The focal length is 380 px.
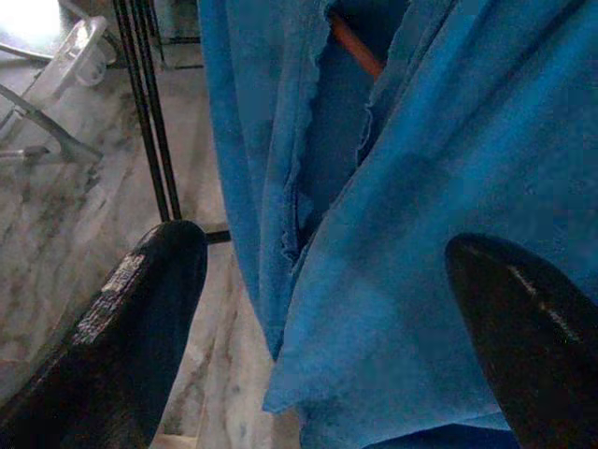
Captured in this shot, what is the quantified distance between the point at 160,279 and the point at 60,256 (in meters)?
0.88

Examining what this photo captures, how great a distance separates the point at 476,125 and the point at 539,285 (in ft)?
0.14

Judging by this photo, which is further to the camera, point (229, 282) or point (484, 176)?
point (229, 282)

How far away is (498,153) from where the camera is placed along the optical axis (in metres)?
0.10

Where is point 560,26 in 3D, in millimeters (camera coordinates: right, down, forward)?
(57, -44, 85)

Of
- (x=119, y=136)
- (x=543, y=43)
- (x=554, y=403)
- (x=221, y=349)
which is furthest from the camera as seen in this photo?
(x=119, y=136)

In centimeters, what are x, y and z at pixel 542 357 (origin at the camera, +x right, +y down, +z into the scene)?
(4.1, 2.3, 6.6)

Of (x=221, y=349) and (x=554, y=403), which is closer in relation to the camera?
(x=554, y=403)

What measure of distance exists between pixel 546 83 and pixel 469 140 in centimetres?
2.0

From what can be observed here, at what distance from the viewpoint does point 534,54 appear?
87mm

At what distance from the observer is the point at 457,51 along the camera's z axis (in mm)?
92

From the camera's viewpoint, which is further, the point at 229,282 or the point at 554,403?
the point at 229,282

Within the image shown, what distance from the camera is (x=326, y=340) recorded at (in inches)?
6.27

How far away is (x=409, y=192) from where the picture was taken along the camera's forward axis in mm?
111

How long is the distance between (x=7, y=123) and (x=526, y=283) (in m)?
1.21

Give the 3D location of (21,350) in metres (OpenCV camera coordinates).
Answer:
(-0.518, 0.229, 0.699)

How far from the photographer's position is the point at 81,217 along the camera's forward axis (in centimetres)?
85.6

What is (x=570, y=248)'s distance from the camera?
98 millimetres

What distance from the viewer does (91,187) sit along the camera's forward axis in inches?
35.34

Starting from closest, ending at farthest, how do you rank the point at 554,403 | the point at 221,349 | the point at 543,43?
the point at 554,403, the point at 543,43, the point at 221,349

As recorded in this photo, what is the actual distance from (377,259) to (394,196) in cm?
2.3

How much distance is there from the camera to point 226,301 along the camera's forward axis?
0.79 meters

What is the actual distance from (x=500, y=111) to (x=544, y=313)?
1.96 inches
